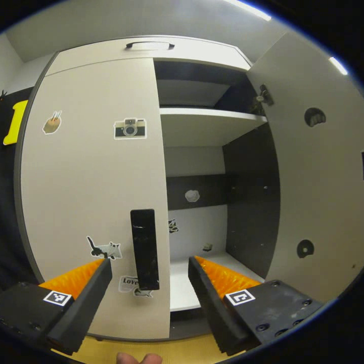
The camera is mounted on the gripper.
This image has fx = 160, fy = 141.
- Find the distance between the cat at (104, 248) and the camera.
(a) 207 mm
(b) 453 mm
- a
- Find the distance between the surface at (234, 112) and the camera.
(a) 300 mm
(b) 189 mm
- a
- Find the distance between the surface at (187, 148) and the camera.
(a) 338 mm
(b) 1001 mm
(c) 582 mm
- c
